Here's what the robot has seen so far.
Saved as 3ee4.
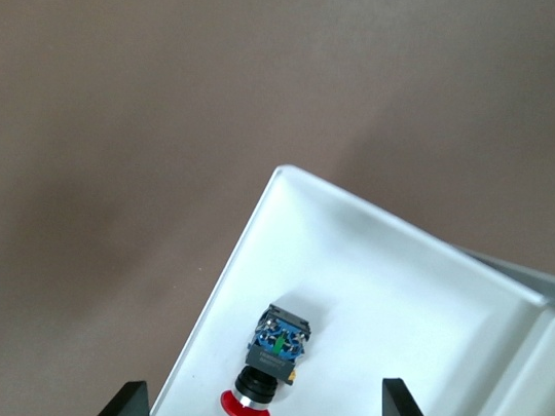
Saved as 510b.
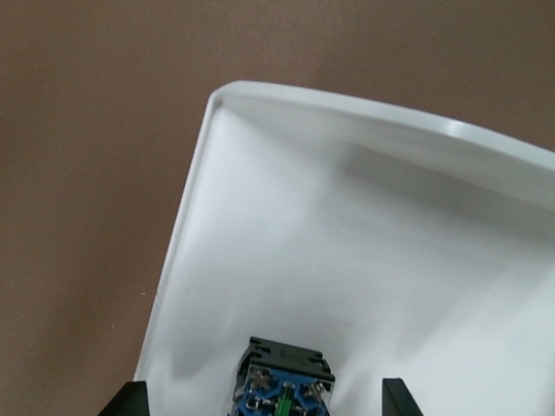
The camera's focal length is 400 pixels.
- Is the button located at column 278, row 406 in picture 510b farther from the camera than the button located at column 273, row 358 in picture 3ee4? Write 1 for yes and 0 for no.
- 0
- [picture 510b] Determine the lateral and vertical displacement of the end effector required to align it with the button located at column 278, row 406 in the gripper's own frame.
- Right: 0.6 centimetres, down: 0.1 centimetres.
